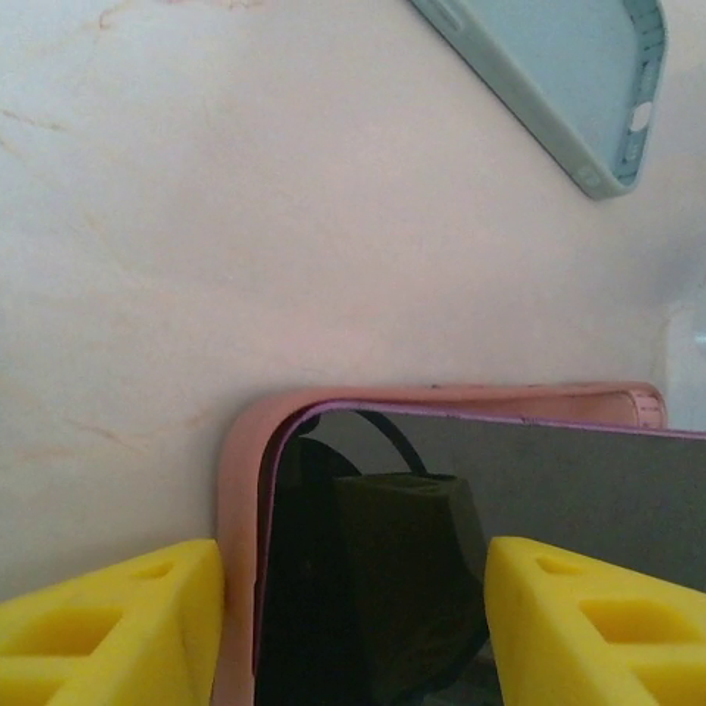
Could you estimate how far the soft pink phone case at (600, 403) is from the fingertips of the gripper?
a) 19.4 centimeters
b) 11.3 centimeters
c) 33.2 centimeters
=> b)
